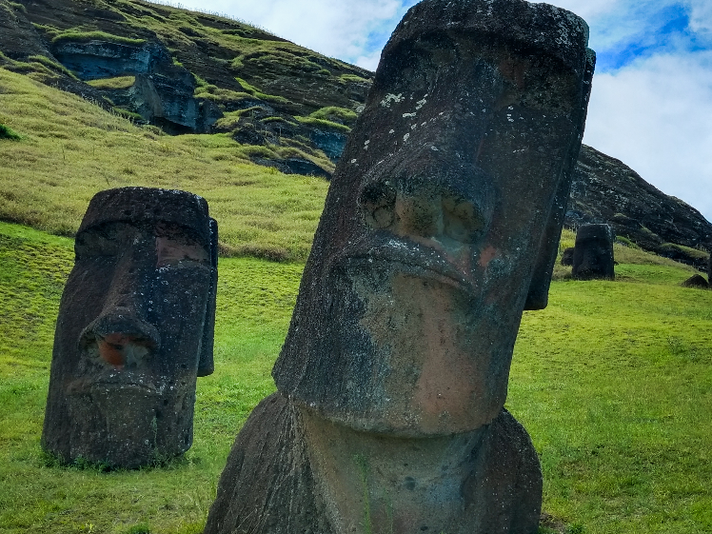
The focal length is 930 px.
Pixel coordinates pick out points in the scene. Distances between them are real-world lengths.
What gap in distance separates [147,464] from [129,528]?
2.77m

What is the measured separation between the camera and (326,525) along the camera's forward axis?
5.77m

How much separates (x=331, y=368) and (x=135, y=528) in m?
2.16

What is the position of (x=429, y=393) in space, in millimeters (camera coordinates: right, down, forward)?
(432, 741, 5426)

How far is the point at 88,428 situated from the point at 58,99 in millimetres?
50123

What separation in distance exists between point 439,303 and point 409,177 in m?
0.76

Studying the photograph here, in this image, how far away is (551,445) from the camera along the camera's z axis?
10096mm

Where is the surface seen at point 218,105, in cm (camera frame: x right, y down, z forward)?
(-1081, -1273, 7339)

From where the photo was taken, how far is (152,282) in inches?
385

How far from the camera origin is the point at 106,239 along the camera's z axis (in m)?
10.2

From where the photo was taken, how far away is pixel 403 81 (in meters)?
6.31

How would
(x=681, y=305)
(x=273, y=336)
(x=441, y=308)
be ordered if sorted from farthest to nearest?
(x=681, y=305)
(x=273, y=336)
(x=441, y=308)

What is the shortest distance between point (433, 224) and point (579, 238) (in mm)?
28710

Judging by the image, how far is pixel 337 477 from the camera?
18.9ft

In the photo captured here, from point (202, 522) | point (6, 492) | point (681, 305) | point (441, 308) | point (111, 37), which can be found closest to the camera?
point (441, 308)

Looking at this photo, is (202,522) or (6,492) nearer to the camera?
(202,522)

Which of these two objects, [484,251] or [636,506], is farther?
[636,506]

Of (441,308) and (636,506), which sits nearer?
(441,308)

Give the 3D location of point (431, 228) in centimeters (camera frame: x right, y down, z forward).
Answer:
(45, -23, 557)

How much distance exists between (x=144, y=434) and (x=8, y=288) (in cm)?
1230

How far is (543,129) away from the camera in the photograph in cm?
611

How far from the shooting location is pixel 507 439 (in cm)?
648

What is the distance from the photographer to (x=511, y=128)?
19.9 feet
